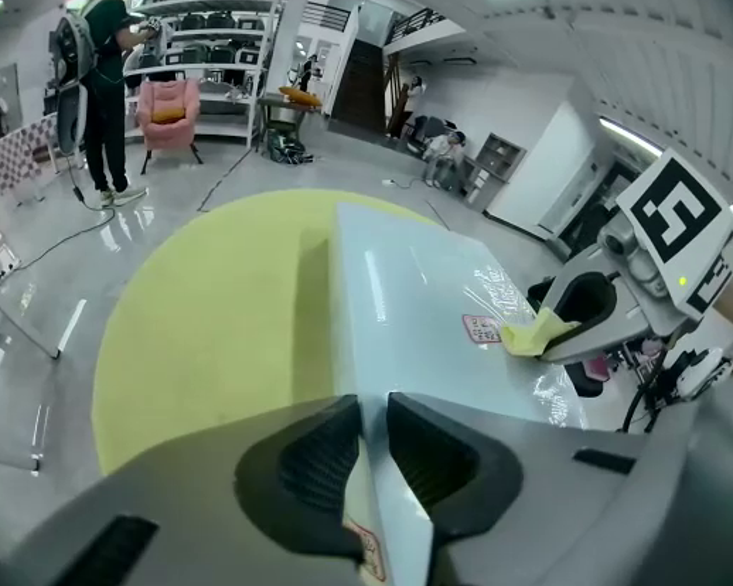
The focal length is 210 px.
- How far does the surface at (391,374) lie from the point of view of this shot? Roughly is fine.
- The camera is separated from the surface at (391,374) by 12 cm.
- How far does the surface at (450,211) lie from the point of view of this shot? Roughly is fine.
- The camera is separated from the surface at (450,211) by 281 cm.
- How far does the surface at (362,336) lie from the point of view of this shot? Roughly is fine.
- The camera is separated from the surface at (362,336) by 12 cm.
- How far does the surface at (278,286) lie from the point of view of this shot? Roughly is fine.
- The camera is separated from the surface at (278,286) by 20 cm.
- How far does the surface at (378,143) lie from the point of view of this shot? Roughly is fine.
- The camera is separated from the surface at (378,143) by 319 cm.
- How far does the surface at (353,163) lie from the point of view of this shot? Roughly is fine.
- The camera is separated from the surface at (353,163) by 283 cm.
